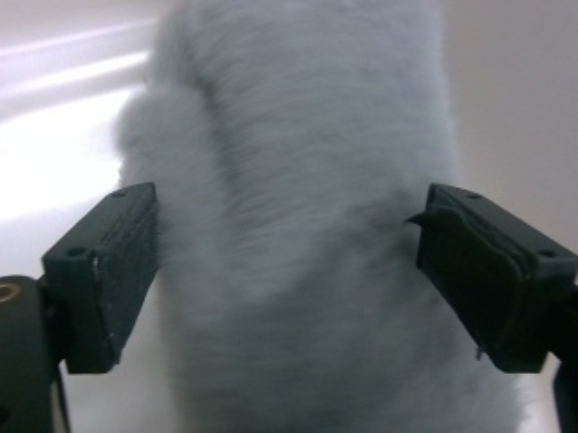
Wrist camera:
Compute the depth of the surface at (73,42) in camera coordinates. Approximately 0.151 metres.
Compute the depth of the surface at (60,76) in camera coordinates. Approximately 0.148 metres.
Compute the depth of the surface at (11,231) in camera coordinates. Approximately 0.130 metres.
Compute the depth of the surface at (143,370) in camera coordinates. Approximately 0.134 metres.
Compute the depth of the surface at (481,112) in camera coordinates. Approximately 0.214 metres.
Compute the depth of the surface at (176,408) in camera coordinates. Approximately 0.129 metres.
